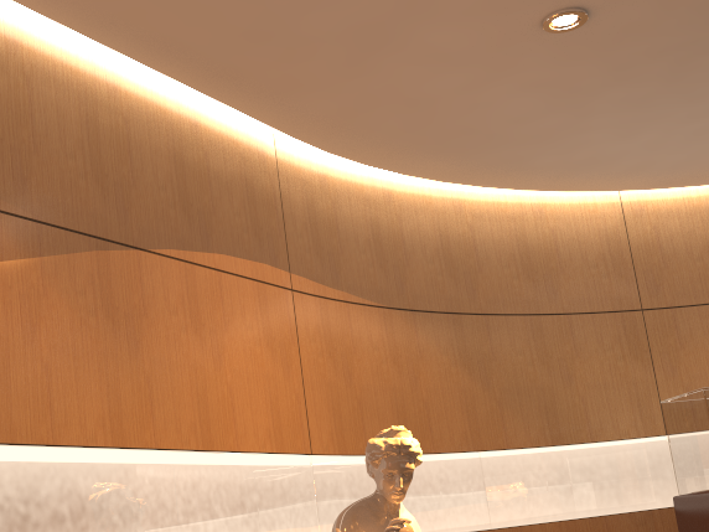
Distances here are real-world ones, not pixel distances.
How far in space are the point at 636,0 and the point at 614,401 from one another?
2741 millimetres

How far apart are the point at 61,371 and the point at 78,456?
0.28 meters

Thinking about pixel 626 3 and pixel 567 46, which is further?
pixel 567 46

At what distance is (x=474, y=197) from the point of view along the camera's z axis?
20.5 feet

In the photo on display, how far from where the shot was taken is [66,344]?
11.9ft

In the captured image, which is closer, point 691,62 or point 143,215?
point 143,215

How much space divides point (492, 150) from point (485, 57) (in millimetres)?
1121

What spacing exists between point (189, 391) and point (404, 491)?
0.89m

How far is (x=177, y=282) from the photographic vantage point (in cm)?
423

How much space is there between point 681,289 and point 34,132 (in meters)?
4.23

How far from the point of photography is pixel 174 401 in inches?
159

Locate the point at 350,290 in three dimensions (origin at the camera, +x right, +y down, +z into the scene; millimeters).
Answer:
(-21, 122, 5382)

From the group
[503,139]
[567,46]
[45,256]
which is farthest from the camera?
[503,139]

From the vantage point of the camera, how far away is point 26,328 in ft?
11.4

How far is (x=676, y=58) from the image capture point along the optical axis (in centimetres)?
482

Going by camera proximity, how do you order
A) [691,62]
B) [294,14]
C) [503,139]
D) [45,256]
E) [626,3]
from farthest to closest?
1. [503,139]
2. [691,62]
3. [626,3]
4. [294,14]
5. [45,256]

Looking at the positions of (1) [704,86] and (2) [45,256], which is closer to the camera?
(2) [45,256]

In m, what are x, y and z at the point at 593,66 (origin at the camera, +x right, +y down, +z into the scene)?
(1.03, -0.86, 4.78)

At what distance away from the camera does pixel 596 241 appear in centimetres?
656

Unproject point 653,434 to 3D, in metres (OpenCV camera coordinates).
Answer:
(1.72, 0.97, 6.30)

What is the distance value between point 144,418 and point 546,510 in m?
2.79

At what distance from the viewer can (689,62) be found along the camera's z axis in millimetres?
4880

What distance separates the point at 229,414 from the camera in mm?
4316
